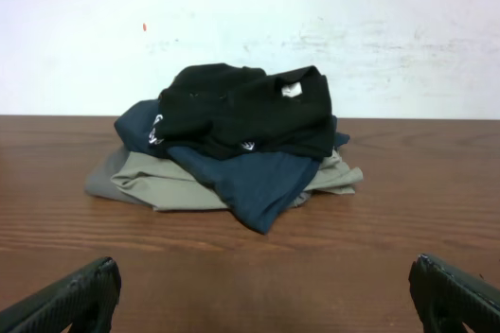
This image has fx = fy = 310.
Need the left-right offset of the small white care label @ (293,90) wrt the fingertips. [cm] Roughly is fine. 4 cm to the right.
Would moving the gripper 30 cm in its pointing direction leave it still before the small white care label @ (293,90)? Yes.
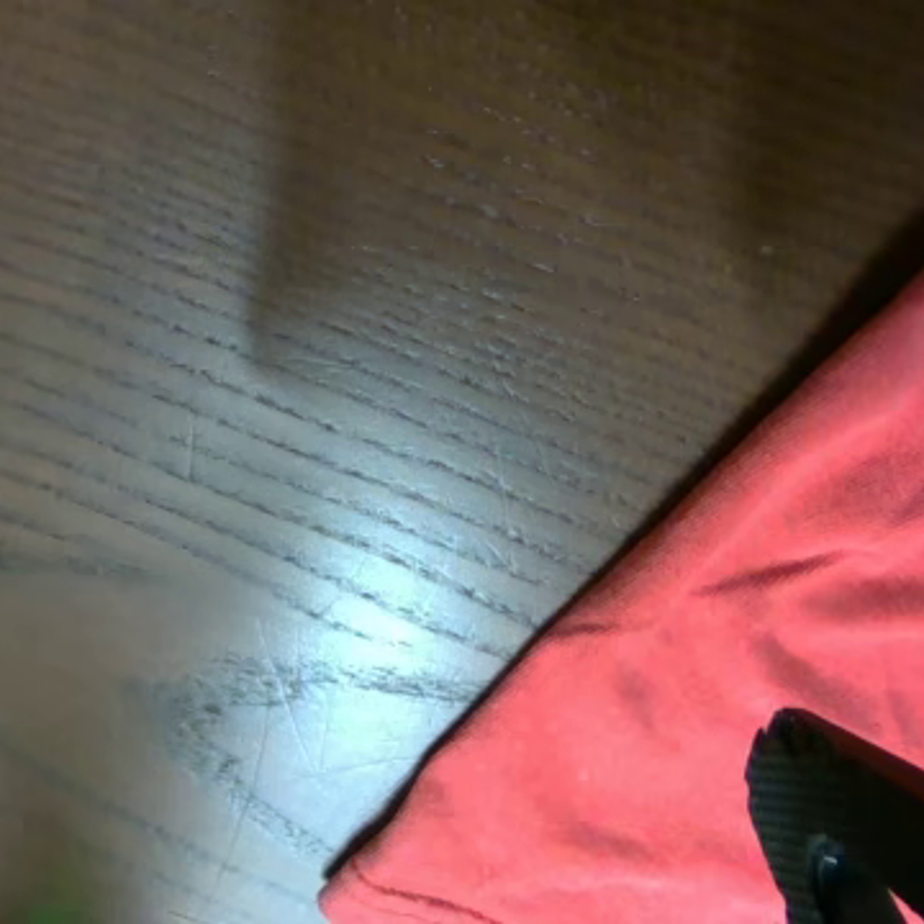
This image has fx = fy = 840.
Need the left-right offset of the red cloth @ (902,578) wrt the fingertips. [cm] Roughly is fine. 10 cm to the right.
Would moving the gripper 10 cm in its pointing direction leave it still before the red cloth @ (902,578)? No.
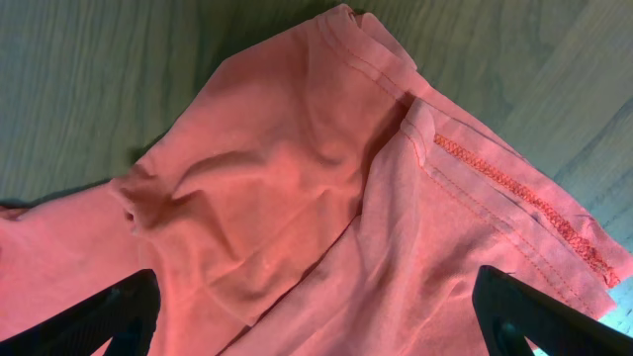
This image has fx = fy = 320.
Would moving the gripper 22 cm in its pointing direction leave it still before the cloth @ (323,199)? No.
